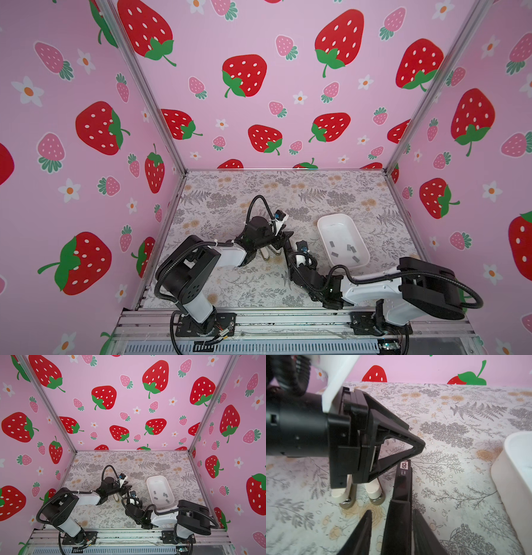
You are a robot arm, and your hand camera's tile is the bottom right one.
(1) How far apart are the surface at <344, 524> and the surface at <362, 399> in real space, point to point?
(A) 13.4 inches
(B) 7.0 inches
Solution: B
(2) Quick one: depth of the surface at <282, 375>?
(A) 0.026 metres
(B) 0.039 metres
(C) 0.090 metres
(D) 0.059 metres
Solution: D
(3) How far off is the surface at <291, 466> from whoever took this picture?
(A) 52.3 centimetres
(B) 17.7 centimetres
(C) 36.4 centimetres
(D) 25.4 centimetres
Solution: D
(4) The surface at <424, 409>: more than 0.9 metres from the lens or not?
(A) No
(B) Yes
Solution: A
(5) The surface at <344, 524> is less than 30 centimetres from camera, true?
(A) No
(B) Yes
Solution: B
